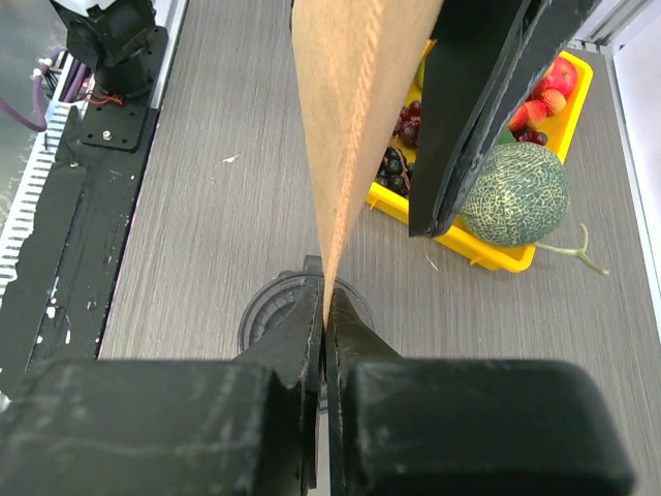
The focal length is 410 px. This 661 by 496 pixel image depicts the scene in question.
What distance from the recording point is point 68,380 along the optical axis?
0.034 meters

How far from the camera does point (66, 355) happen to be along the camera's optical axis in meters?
0.420

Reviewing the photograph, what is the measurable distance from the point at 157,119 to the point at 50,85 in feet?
0.458

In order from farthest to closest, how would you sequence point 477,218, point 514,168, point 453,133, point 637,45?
point 637,45
point 477,218
point 514,168
point 453,133

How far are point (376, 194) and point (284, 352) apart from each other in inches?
16.03

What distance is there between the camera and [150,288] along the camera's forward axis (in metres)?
0.456

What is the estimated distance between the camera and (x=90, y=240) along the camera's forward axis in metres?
0.461

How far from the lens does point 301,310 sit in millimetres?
116

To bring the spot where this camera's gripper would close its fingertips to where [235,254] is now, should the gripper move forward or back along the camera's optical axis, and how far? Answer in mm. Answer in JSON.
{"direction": "forward", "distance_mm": 336}

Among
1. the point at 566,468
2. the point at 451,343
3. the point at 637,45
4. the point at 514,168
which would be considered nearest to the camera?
the point at 566,468

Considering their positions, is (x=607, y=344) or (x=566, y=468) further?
(x=607, y=344)

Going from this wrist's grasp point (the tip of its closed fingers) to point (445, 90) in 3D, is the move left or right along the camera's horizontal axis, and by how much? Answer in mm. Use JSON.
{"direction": "right", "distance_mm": 41}

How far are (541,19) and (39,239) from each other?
51.9 centimetres

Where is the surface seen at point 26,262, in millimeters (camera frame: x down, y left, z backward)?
(17, 336, -440)

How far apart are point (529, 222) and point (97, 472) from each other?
17.58 inches

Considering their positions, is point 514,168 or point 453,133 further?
point 514,168

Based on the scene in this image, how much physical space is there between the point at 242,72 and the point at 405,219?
310mm

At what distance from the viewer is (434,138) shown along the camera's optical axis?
0.456 ft

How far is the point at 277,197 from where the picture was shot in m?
0.517

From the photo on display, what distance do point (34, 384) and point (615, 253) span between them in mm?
696

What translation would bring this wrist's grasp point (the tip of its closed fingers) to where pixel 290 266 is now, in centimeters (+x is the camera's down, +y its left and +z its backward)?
(0.4, 4.7, -34.2)

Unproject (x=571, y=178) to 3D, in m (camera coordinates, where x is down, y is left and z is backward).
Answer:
(-0.105, -0.363, -0.608)

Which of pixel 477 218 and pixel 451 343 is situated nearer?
pixel 477 218

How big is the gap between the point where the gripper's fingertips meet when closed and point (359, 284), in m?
0.352

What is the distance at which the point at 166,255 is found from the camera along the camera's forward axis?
0.471 meters

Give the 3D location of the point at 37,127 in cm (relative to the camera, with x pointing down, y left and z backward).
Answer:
(-14.4, 35.3, -48.0)

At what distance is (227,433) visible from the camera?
0.036m
